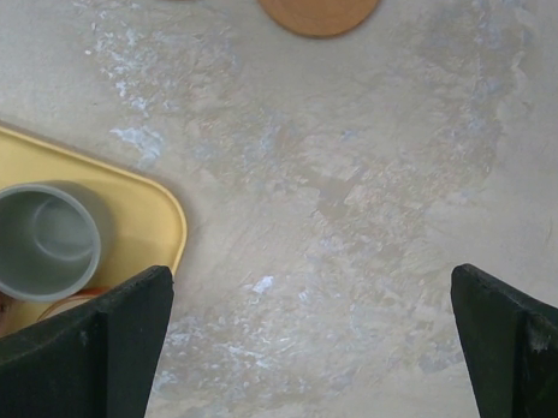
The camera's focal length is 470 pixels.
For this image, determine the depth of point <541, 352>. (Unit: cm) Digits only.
8.6
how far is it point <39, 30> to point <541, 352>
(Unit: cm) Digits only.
32.0
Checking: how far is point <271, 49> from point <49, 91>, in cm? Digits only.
14.1
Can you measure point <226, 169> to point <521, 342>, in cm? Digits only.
24.7
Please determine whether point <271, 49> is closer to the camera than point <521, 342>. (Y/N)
N
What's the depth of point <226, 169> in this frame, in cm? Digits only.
32.0
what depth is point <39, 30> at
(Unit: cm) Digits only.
29.9
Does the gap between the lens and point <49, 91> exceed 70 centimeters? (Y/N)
N
